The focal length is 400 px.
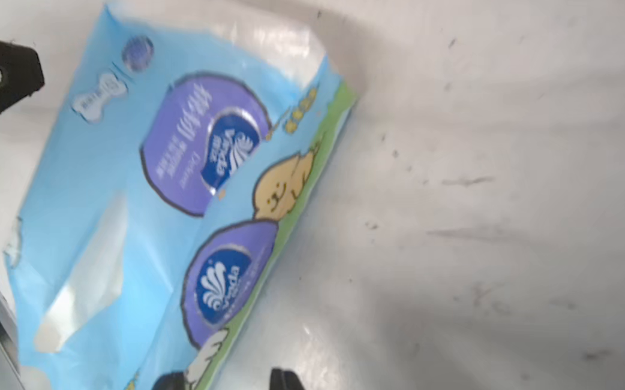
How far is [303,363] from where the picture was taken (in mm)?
145

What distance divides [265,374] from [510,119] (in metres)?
0.111

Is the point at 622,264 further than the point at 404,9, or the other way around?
the point at 404,9

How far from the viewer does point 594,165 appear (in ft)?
0.406

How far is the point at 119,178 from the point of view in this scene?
13.3 cm

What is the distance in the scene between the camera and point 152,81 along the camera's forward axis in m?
0.131

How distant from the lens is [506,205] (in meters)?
0.129

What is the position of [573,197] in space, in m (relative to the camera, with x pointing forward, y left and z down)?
(0.125, -0.067, 0.000)

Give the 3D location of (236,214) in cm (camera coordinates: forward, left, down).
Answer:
(11.1, 2.2, 0.5)

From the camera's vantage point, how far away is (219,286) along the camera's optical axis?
0.373ft

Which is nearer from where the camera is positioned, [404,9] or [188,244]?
[188,244]

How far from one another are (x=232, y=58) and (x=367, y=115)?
0.052 meters

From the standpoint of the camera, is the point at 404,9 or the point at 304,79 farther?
the point at 404,9

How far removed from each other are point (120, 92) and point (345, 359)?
11.7cm

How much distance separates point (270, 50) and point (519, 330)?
10.0 centimetres

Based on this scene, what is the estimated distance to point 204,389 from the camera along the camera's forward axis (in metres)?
0.135

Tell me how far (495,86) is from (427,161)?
0.092ft

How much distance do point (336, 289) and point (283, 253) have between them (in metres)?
0.022

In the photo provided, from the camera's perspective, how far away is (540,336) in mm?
124

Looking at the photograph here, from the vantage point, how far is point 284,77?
0.116m

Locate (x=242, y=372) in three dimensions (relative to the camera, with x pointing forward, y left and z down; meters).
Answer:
(0.152, 0.028, 0.061)
